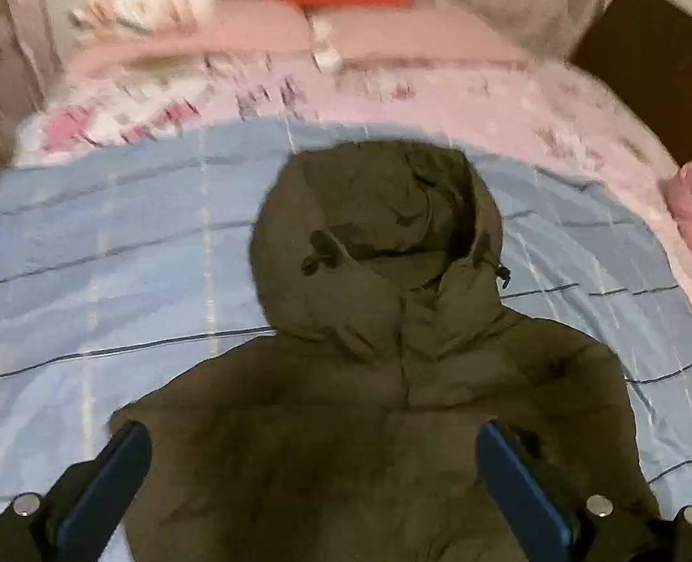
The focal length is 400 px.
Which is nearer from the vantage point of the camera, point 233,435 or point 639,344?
point 233,435

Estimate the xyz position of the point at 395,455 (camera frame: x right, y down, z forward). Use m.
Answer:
(0.042, 0.141, 0.299)

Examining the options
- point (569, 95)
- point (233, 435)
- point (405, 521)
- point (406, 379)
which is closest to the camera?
point (405, 521)

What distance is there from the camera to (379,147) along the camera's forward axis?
1.689ft

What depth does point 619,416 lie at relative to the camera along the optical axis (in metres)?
0.381

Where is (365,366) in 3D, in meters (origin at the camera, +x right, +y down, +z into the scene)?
(0.022, 0.091, 0.416)

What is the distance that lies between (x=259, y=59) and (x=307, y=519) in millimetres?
1006

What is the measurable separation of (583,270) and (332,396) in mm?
472

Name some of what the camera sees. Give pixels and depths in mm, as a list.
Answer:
- olive-green hooded puffer jacket (345, 544): 266 mm

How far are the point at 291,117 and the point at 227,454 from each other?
2.043 ft

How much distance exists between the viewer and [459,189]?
0.490 meters

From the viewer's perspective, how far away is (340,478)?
29.0cm

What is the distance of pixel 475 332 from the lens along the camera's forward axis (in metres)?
0.444

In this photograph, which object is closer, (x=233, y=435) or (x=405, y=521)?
(x=405, y=521)

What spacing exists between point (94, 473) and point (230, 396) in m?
0.310

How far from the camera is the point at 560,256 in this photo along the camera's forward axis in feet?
1.917

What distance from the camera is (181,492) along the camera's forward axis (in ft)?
0.930

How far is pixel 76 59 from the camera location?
0.770 meters
